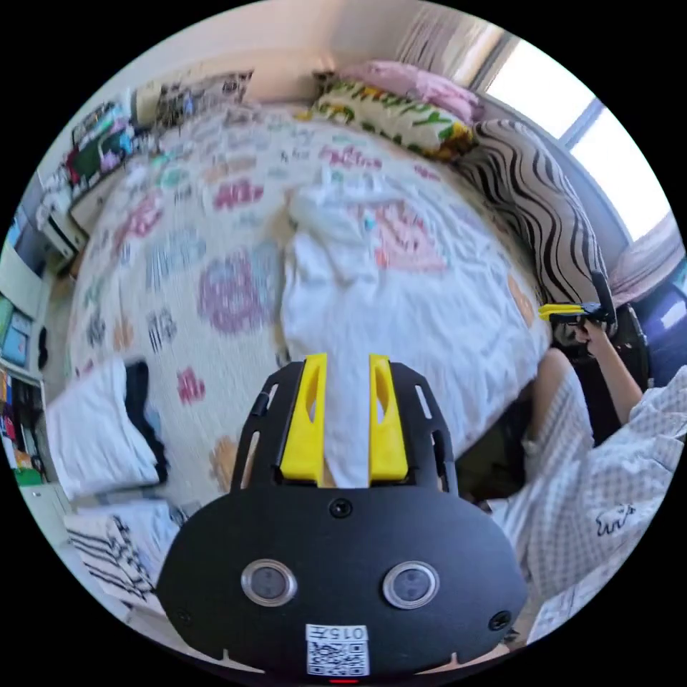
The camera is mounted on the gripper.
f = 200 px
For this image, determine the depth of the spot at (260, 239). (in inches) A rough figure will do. 14 in
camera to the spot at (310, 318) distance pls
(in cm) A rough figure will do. 33 cm
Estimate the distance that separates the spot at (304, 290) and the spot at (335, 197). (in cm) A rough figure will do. 30 cm
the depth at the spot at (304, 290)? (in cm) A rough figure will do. 34 cm
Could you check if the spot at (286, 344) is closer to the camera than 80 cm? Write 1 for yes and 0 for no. 1
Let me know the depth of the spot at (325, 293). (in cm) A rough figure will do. 35 cm
